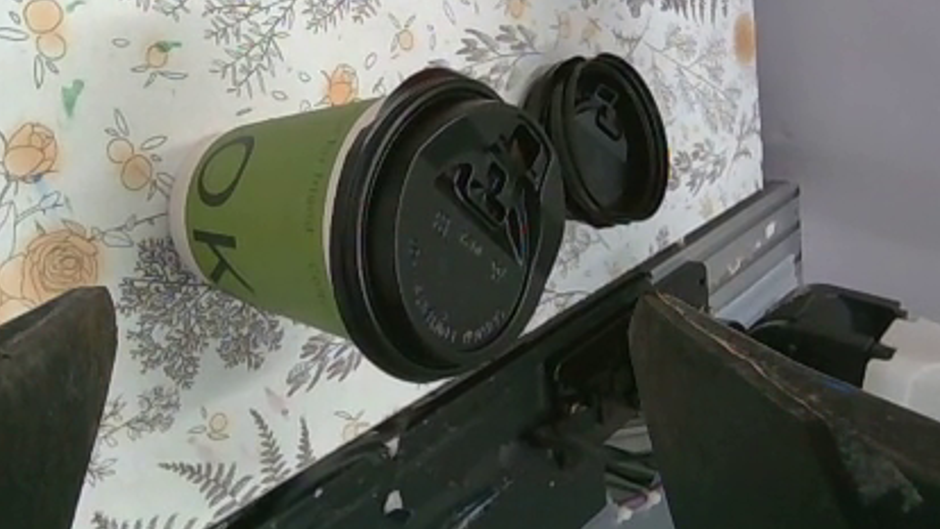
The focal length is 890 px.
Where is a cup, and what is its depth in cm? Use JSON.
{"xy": [391, 221], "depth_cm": 23.6}
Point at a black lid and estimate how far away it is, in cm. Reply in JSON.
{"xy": [593, 105], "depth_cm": 48.2}
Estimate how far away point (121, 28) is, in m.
0.305
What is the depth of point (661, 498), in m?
0.618
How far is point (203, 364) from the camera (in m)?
0.335
